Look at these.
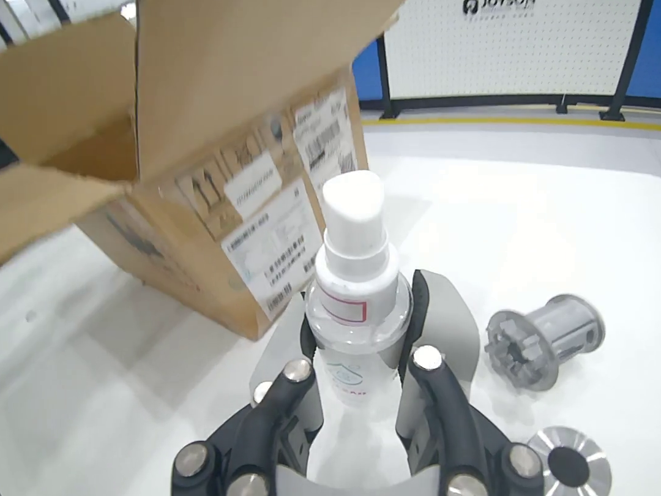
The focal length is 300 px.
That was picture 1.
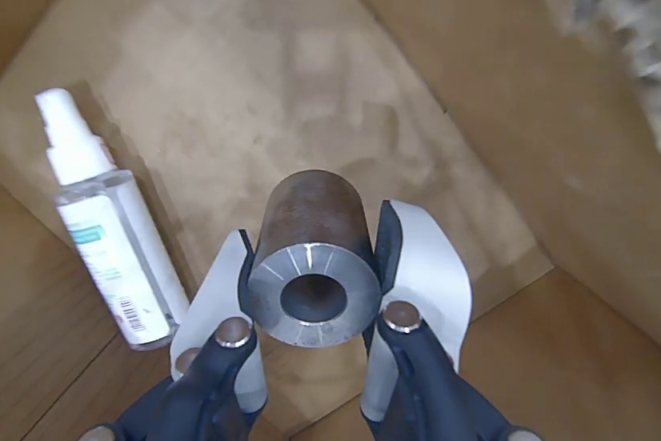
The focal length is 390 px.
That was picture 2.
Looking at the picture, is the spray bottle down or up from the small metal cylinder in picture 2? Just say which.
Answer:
Up.
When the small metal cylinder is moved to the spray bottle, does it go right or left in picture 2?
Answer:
Left.
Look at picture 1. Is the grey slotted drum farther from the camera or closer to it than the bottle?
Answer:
Farther.
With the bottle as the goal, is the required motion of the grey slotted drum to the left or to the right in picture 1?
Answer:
Left.
